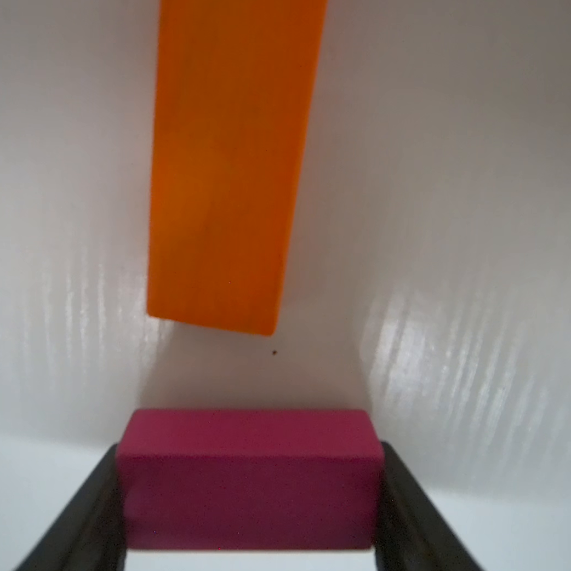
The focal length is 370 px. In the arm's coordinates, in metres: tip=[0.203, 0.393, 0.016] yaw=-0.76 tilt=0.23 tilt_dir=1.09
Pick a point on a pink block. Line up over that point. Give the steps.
Pink block: pixel (233, 479)
Where the gripper would land: (245, 472)
Offset right in the image ≈ -0.002 m
Offset up in the image ≈ 0.006 m
Image right, in the arm's axes = (cos(yaw), sin(yaw)) = (cos(-0.76), sin(-0.76)) = (0.725, -0.689)
Image up, in the arm's axes = (-sin(yaw), cos(yaw)) = (0.689, 0.725)
Move = offset right * image right + offset up * image up = -0.002 * (0.725, -0.689) + 0.006 * (0.689, 0.725) = (0.003, 0.006) m
Goal = tip + move = (0.203, 0.393) + (0.003, 0.006) = (0.206, 0.399) m
Distance to move = sqrt(0.003^2 + 0.006^2) = 0.007 m
Lined up already (within 0.02 m)? 0.007 < 0.02, so yes
